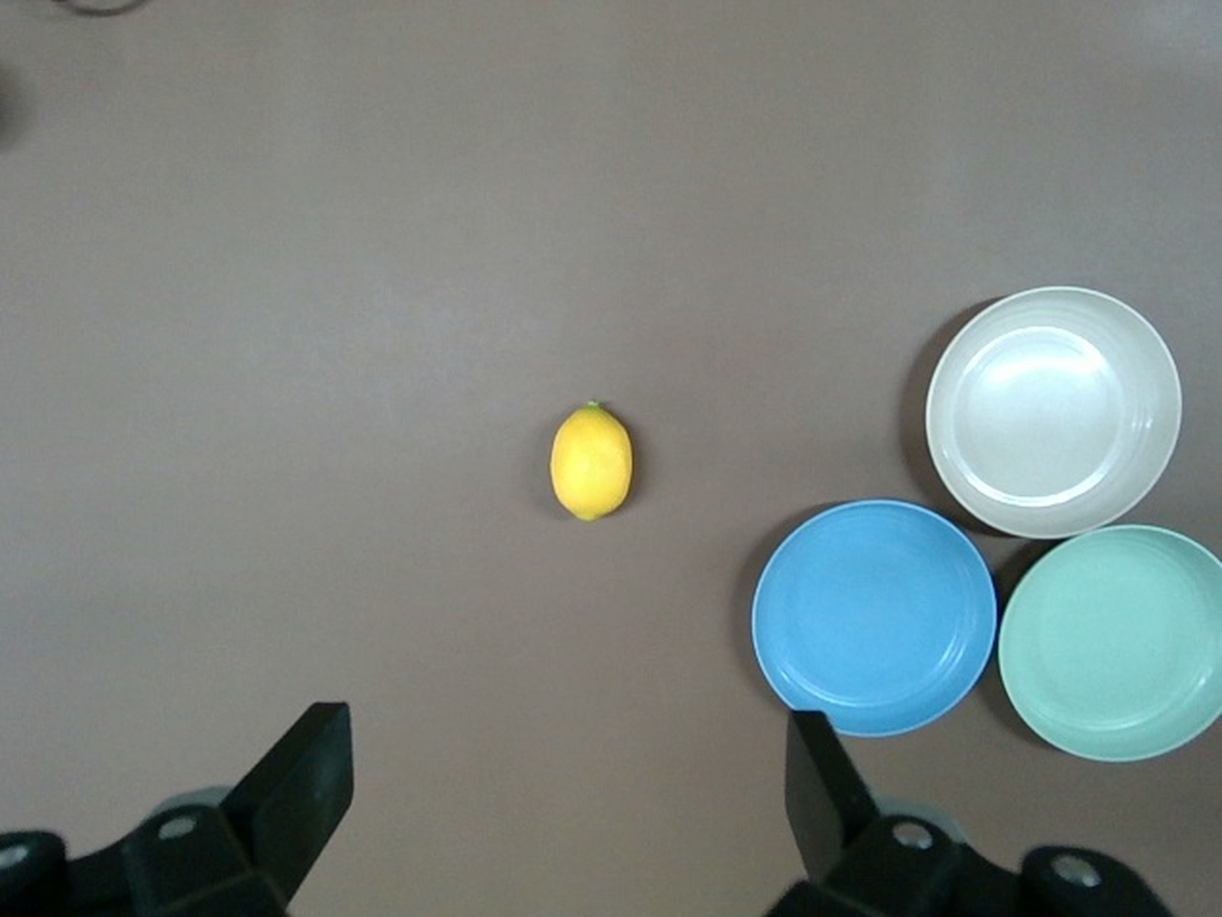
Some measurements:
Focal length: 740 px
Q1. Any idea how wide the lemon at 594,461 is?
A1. 0.063m.

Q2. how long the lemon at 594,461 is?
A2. 0.090m.

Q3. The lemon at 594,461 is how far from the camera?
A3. 0.543m.

